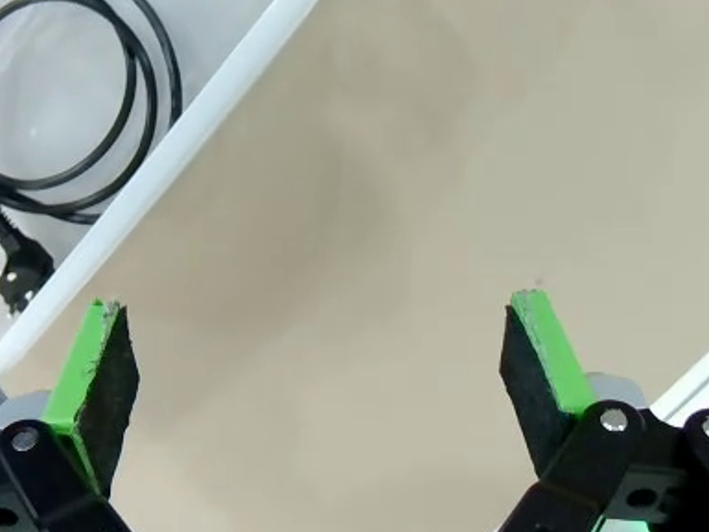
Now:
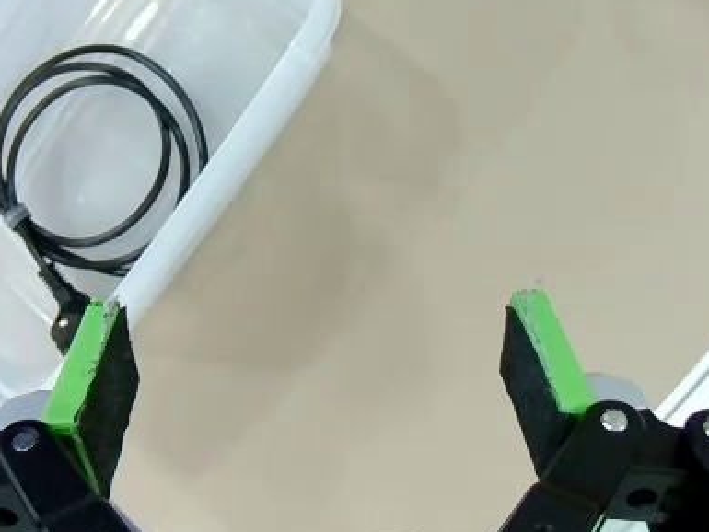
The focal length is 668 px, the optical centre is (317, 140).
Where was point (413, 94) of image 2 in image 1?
[421, 38]
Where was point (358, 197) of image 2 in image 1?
[350, 150]
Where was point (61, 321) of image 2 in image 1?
[9, 274]
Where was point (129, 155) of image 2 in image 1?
[90, 84]
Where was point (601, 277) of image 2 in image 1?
[610, 260]
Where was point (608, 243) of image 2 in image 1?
[622, 224]
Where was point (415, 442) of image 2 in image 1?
[393, 423]
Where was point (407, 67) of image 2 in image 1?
[417, 6]
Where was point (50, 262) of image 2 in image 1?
out of view
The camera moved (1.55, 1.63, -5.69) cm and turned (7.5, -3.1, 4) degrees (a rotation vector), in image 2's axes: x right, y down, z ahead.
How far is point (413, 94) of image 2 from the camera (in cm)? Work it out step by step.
Same point in image 1: (421, 38)
Lens distortion: small
With the camera's turn undone = (421, 38) rotated by (-7.5, 3.1, -4) degrees = (453, 117)
Shift in x = 453 - 413 = 40 px
Pixels from centre = 453 - 317 = 136 px
Depth = (focal length * move right - pixels from centre * move ahead) / shift = (668 * 1.55 - 136 * (-5.69)) / 40 = (1035.4 - (-773.84)) / 40 = 1809.24 / 40 = 45.2 cm
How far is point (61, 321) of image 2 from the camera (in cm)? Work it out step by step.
Same point in image 1: (9, 274)
Lens distortion: too large to triangulate
Estimated depth ≈ 41.5 cm
